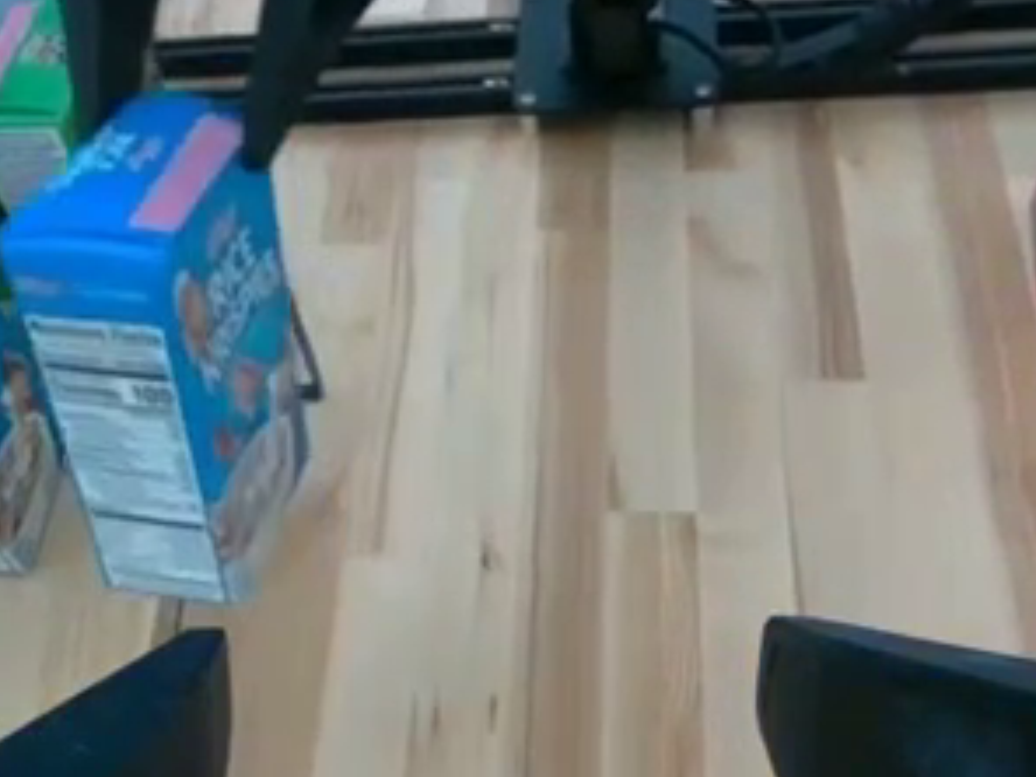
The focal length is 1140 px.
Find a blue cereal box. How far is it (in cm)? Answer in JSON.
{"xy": [145, 243], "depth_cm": 25.3}
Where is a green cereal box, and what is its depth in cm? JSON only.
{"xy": [12, 117], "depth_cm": 37.9}
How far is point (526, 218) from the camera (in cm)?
68.5
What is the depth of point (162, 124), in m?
0.29
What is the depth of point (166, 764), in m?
0.09
